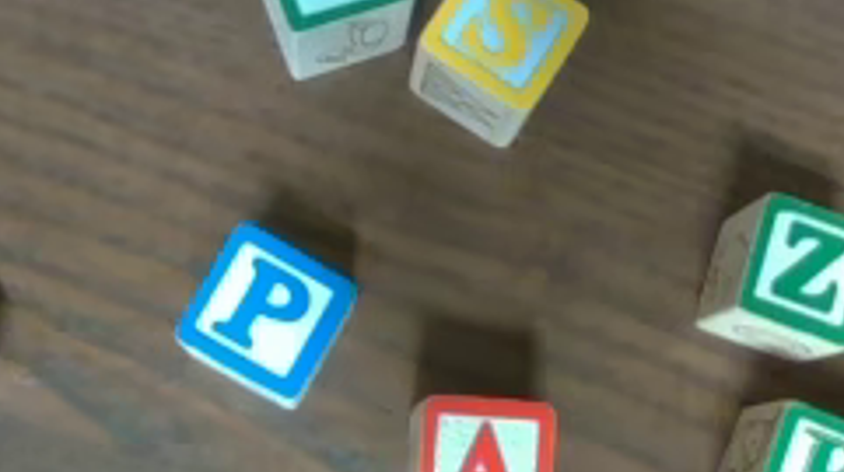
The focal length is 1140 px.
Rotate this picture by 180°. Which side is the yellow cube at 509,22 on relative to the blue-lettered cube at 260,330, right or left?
left
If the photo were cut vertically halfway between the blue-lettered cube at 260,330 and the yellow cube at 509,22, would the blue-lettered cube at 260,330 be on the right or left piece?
left
